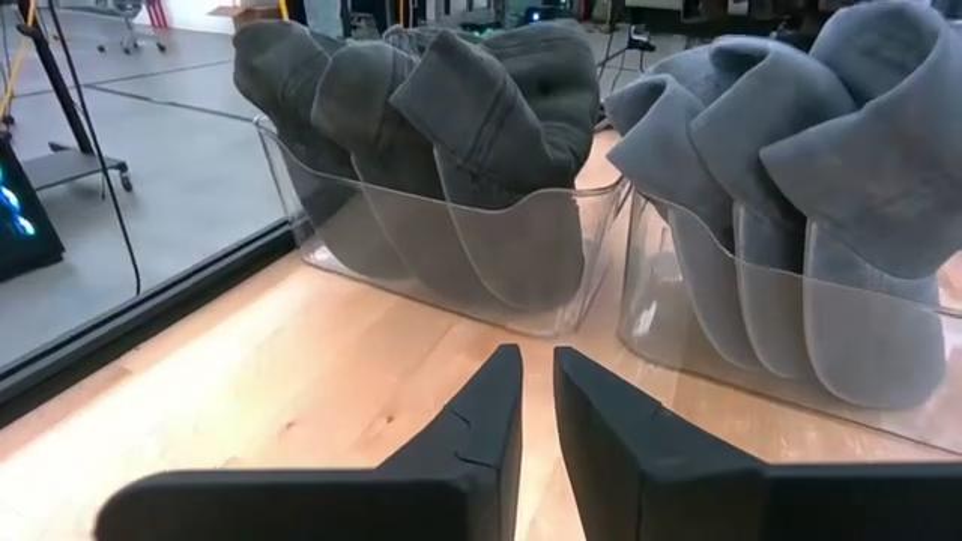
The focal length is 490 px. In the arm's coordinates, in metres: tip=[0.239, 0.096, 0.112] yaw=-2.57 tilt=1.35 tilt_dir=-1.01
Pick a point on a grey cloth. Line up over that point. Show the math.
Grey cloth: pixel (866, 170)
Going straight down, the gripper lands: below the picture
Gap right in the picture ~ 0.144 m
Gap up in the picture ~ 0.105 m
Picture right, in the arm's axes = (cos(yaw), sin(yaw)) = (cos(-2.57), sin(-2.57)) = (-0.841, -0.541)
Picture up, in the arm's axes = (-sin(yaw), cos(yaw)) = (0.541, -0.841)
Move = gap right * picture right + gap up * picture up = 0.144 * (-0.841, -0.541) + 0.105 * (0.541, -0.841) = (-0.064, -0.166) m
Goal = tip + move = (0.239, 0.096) + (-0.064, -0.166) = (0.175, -0.070) m
Distance to move = sqrt((-0.064)**2 + (-0.166)**2) = 0.178 m
Already lined up (within 0.02 m)? 0.178 >= 0.02, so no
